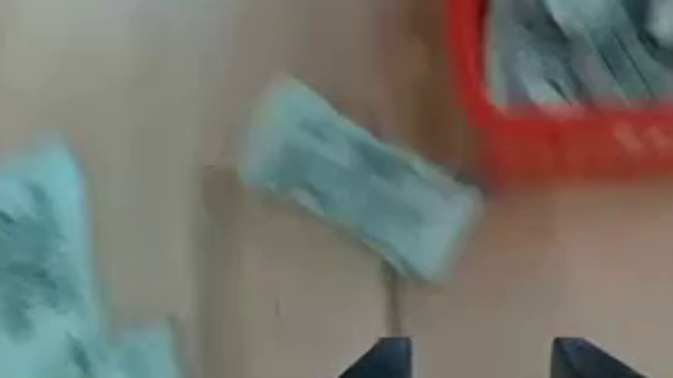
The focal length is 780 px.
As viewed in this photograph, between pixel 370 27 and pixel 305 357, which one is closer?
pixel 305 357

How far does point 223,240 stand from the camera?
0.617ft

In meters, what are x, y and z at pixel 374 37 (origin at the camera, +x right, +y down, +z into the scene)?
(0.011, -0.040, 0.208)

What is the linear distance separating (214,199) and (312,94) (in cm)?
3.5

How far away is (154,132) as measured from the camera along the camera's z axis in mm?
200

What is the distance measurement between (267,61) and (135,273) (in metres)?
0.063

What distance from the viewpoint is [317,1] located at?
21.3 cm

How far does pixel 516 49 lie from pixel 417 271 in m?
0.059

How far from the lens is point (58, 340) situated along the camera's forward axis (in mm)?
175

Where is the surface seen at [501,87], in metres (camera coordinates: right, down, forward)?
(0.040, -0.024, 0.185)

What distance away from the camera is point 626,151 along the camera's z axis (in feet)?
0.516

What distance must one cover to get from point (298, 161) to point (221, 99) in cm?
2.9

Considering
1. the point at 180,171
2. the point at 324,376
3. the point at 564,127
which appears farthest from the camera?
the point at 180,171

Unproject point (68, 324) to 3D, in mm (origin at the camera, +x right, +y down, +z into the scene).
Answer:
(-58, 30, 177)

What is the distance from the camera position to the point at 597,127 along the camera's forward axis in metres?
0.136

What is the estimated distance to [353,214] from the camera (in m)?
0.181

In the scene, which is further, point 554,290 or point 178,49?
point 178,49

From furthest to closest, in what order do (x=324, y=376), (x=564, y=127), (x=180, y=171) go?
(x=180, y=171), (x=324, y=376), (x=564, y=127)

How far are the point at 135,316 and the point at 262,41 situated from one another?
7.7cm

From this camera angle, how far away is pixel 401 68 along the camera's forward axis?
0.204 metres

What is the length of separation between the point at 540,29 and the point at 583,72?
0.049ft

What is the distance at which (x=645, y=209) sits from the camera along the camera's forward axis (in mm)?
185

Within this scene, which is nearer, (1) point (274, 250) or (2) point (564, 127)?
(2) point (564, 127)
